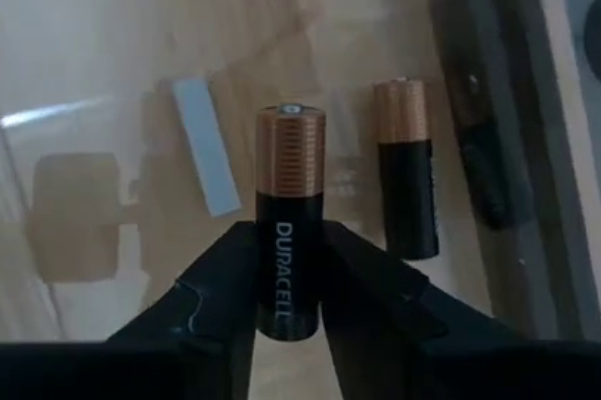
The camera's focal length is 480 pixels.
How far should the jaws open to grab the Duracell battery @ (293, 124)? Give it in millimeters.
13 mm
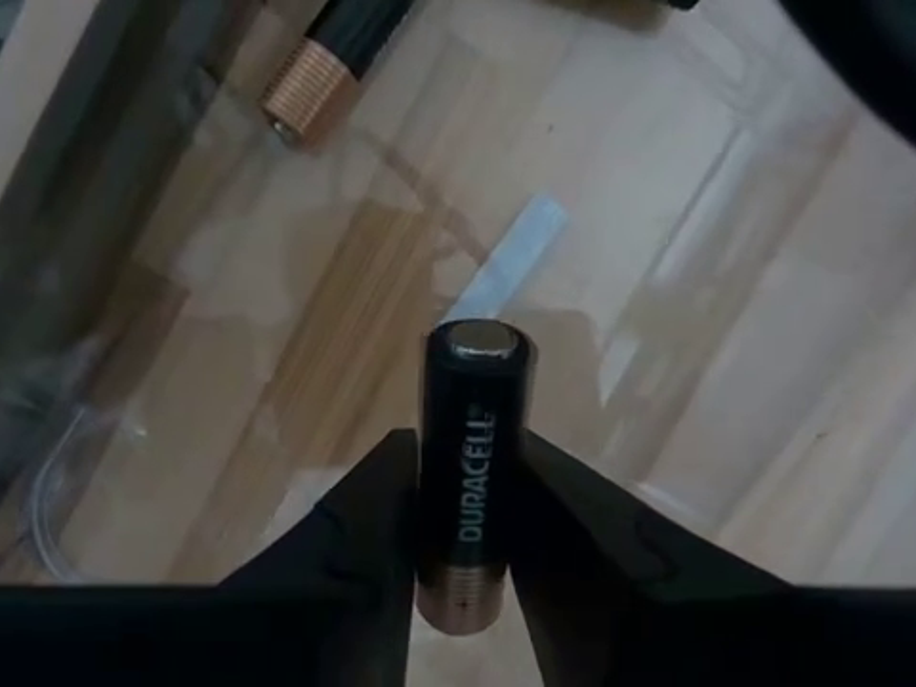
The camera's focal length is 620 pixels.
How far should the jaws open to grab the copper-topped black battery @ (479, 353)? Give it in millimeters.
12 mm
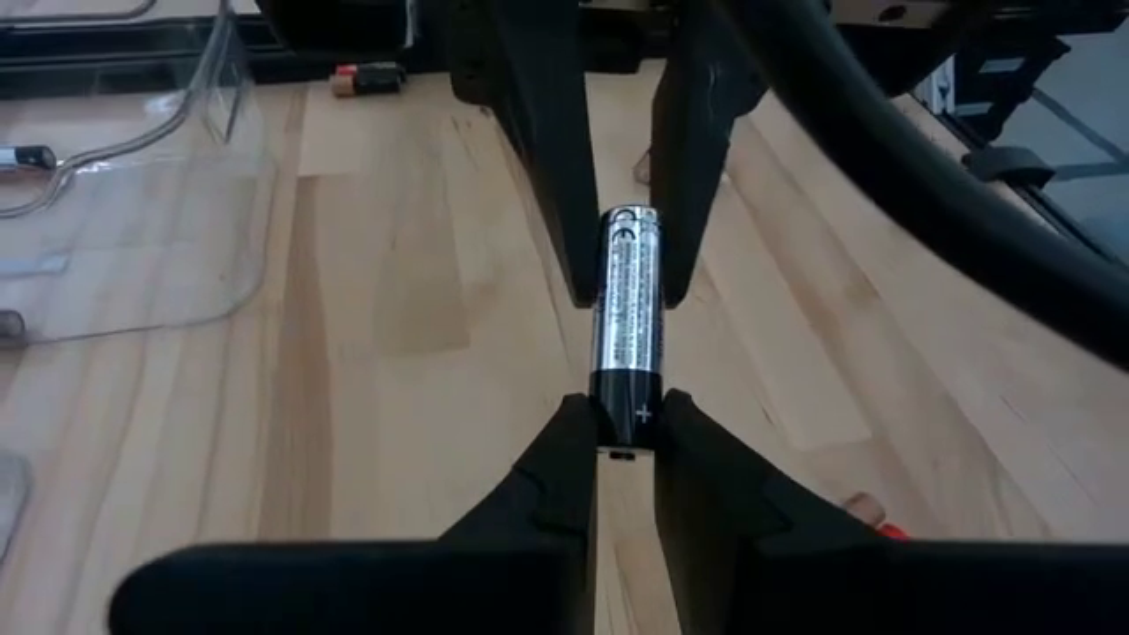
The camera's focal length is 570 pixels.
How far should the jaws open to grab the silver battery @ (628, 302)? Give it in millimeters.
12 mm
